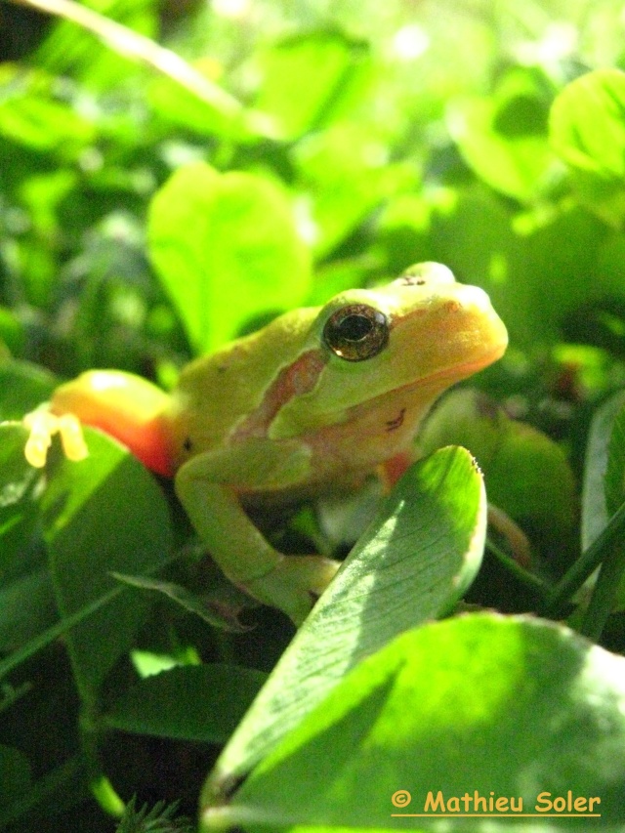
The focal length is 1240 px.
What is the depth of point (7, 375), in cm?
9.8
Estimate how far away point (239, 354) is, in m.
0.103
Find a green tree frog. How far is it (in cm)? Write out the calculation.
Location: (290, 415)
Opposite edges: (32, 462), (501, 321)
Span in pixels = sqrt((501 - 32)^2 + (462 - 321)^2) = 490 px
True span ≈ 3.9 cm
Distance = focal length * true span / span in pixels = 1240 * 3.9 / 490 = 9.9 cm
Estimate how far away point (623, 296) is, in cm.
10.2
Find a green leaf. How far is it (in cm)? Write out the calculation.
Location: (375, 595)
Opposite edges: (217, 788), (478, 472)
Span in pixels = sqrt((478 - 217)^2 + (788 - 472)^2) = 410 px
True span ≈ 2.2 cm
Distance = focal length * true span / span in pixels = 1240 * 2.2 / 410 = 6.7 cm
